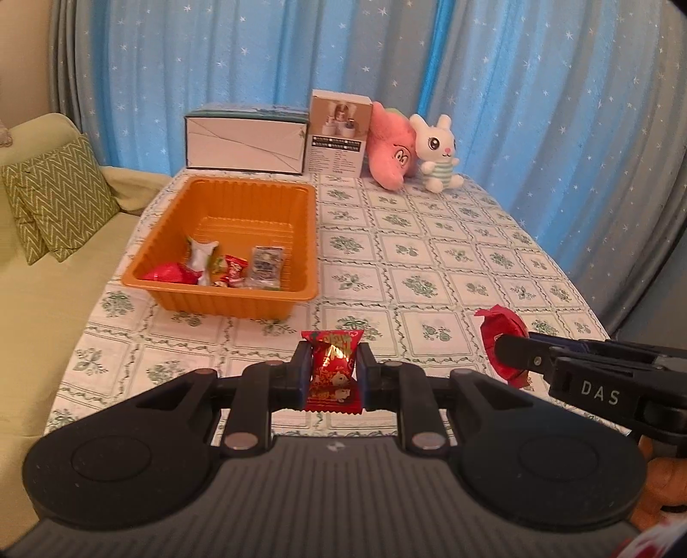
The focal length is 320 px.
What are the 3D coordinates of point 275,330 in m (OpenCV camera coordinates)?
(-0.067, 0.067, 0.356)

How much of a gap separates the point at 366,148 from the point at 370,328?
511 millimetres

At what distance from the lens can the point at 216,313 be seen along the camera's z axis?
0.351 metres

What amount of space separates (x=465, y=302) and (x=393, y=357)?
163 millimetres

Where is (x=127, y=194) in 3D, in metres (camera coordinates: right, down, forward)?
(-0.805, -0.299, 1.032)

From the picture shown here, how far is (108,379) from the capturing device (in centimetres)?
25.9

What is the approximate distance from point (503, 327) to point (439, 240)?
0.394 m

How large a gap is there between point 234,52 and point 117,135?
66.3cm

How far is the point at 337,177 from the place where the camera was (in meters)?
0.714

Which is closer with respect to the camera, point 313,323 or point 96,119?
point 313,323

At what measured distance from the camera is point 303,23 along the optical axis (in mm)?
770

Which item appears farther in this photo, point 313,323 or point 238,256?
point 238,256

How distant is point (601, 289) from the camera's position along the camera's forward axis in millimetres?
1006

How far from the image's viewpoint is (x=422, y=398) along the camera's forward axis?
78 millimetres

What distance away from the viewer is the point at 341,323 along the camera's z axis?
1.252ft

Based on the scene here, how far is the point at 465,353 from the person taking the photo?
36.7cm

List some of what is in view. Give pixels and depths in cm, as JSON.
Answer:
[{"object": "white box", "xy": [244, 144], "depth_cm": 63.9}, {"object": "orange tray", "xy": [301, 295], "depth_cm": 31.4}, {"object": "white rabbit plush", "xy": [438, 155], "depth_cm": 68.0}, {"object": "pink plush", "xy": [391, 153], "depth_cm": 69.8}, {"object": "tall carton", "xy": [338, 132], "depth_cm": 66.2}, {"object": "small red candy packet", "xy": [332, 365], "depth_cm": 13.4}]

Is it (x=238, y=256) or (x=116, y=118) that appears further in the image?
(x=116, y=118)
